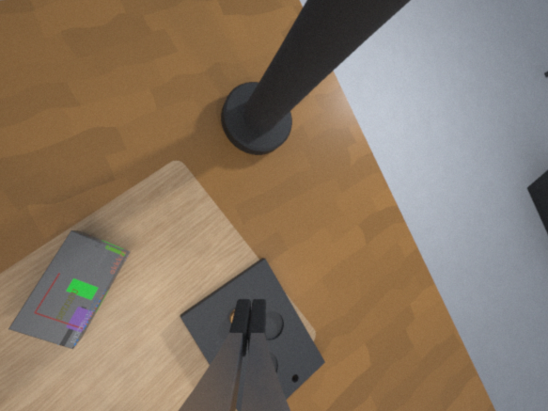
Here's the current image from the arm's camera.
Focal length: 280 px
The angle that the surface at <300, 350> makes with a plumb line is 90 deg.
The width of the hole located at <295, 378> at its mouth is 1 cm.
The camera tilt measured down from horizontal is 68 deg.
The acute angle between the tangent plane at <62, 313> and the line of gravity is 90 deg.
